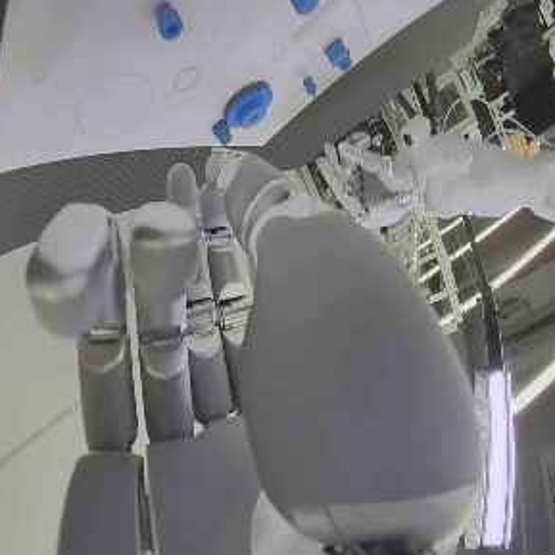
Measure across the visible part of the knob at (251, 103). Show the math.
Real size: about 5.7 cm
Endpoints: (228, 123), (270, 89)
Size in the image = sqrt((270 - 228)^2 + (123 - 89)^2) = 54 px
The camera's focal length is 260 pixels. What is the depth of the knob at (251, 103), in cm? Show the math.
Depth = focal length * real size / size in the image = 260 * 5.7 / 54 = 27.4 cm
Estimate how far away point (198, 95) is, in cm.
22.6
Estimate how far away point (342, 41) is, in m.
0.251
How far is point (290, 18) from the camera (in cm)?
19.0
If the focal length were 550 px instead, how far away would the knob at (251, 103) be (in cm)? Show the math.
Depth = focal length * real size / size in the image = 550 * 5.7 / 54 = 58.1 cm
